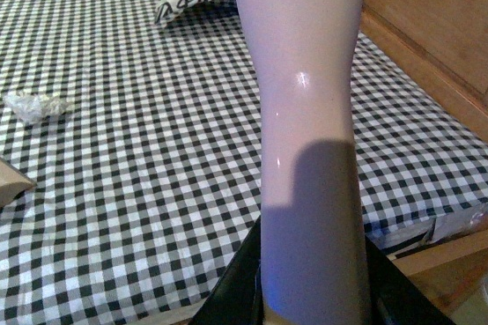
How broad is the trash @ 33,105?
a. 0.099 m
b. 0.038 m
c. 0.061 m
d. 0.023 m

b

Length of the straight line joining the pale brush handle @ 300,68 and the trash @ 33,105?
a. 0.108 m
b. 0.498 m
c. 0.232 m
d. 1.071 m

b

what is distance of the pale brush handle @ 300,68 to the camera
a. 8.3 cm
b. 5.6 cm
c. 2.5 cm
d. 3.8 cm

a

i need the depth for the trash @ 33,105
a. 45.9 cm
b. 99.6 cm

a

